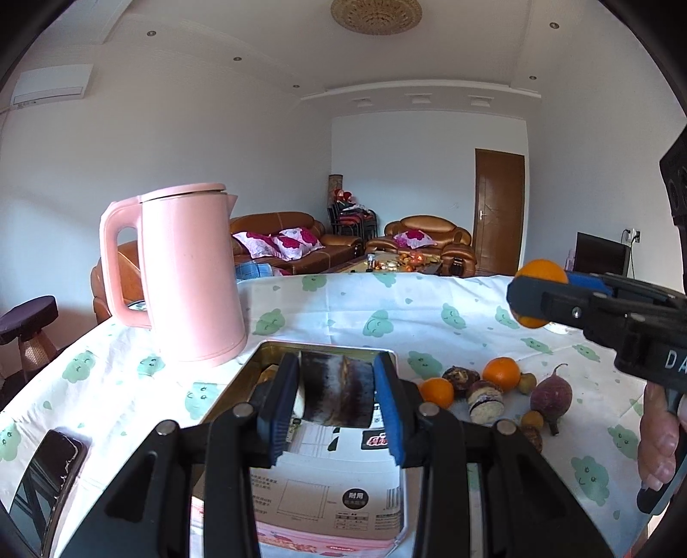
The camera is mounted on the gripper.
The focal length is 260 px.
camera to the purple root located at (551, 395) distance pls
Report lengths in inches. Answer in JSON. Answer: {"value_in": 7.0}
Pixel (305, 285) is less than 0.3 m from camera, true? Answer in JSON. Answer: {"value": false}
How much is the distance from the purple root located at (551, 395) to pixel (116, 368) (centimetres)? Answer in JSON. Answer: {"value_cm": 52.3}
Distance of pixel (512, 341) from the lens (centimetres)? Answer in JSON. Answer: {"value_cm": 35.3}
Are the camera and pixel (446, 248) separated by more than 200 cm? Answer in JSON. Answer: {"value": true}
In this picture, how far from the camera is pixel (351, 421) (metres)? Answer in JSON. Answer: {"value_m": 0.109}
